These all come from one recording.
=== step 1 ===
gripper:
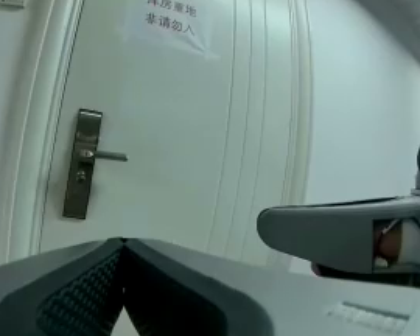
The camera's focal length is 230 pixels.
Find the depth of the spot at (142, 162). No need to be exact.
70 cm

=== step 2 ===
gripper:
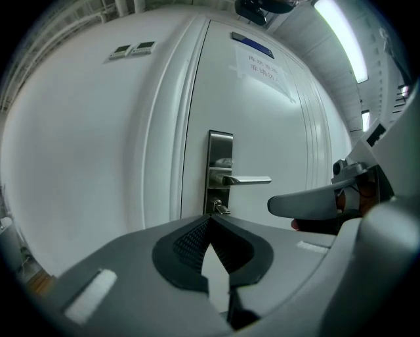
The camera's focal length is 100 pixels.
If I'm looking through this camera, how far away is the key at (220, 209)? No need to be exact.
26 cm

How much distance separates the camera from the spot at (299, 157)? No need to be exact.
35 cm

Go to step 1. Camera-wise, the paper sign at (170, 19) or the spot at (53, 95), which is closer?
the spot at (53, 95)

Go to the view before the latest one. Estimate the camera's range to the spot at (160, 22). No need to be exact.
68 cm

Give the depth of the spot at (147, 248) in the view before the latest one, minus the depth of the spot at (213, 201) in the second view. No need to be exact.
-16 cm

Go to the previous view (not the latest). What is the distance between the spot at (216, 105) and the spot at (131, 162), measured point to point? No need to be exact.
35 cm

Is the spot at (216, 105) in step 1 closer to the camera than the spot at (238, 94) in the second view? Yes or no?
no

